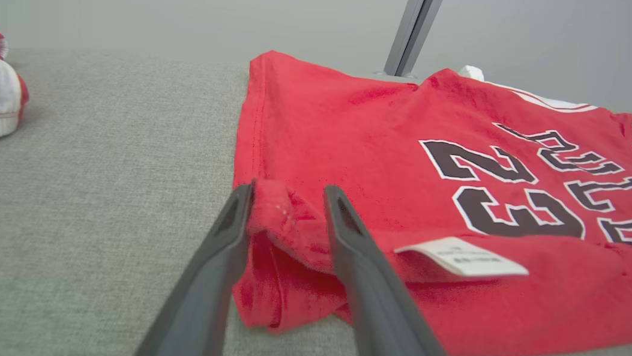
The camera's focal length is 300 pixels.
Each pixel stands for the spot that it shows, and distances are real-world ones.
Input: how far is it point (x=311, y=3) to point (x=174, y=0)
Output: 248 millimetres
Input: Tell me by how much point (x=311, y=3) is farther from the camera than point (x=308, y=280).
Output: 391 millimetres
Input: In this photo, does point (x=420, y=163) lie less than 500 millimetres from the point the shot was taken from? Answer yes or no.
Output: yes
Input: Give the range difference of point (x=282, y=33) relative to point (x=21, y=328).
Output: 452 millimetres
